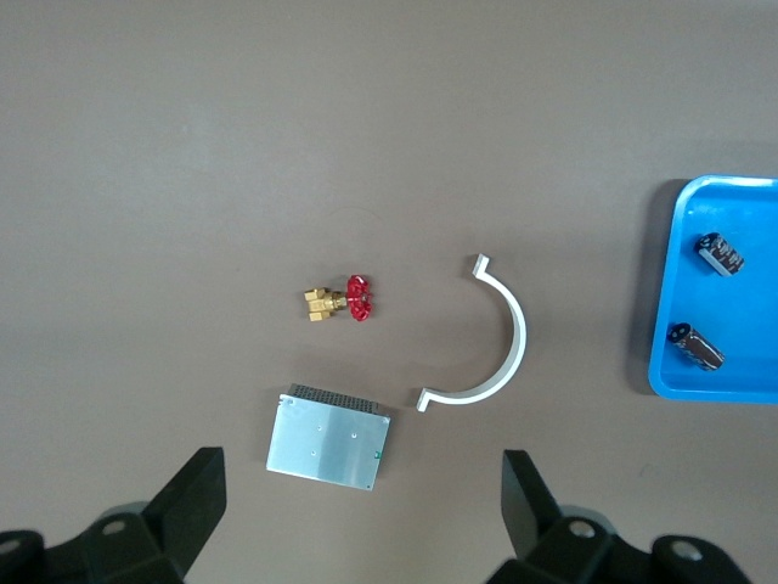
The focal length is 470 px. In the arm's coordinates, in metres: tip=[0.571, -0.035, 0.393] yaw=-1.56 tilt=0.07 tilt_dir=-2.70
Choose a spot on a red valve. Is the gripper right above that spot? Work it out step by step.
Red valve: at (358, 295)
Going straight down, the gripper lands at: (374, 299)
Offset right in the image ≈ -0.018 m
Offset up in the image ≈ 0.012 m
Image right, in the arm's axes = (cos(yaw), sin(yaw)) = (cos(-1.56), sin(-1.56)) = (0.011, -1.000)
Image up, in the arm's axes = (-sin(yaw), cos(yaw)) = (1.000, 0.011)
Move = offset right × image right + offset up × image up = -0.018 × (0.011, -1.000) + 0.012 × (1.000, 0.011) = (0.012, 0.018) m
New position = tip + move = (0.571, -0.035) + (0.012, 0.018) = (0.583, -0.017) m
Distance to move = √(0.012² + 0.018²) = 0.022 m
Lined up (within 0.02 m)? 0.022 ≥ 0.02, so no
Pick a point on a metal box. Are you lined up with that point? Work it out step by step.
Metal box: at (328, 434)
Going straight down, the gripper lands at: (374, 299)
Offset right in the image ≈ -0.058 m
Offset up in the image ≈ -0.154 m
Image right, in the arm's axes = (cos(yaw), sin(yaw)) = (cos(-1.56), sin(-1.56)) = (0.011, -1.000)
Image up, in the arm's axes = (-sin(yaw), cos(yaw)) = (1.000, 0.011)
Move = offset right × image right + offset up × image up = -0.058 × (0.011, -1.000) + (-0.154) × (1.000, 0.011) = (-0.155, 0.056) m
New position = tip + move = (0.571, -0.035) + (-0.155, 0.056) = (0.416, 0.021) m
Distance to move = √((-0.155)² + 0.056²) = 0.165 m
Lined up (within 0.02 m)? 0.165 ≥ 0.02, so no
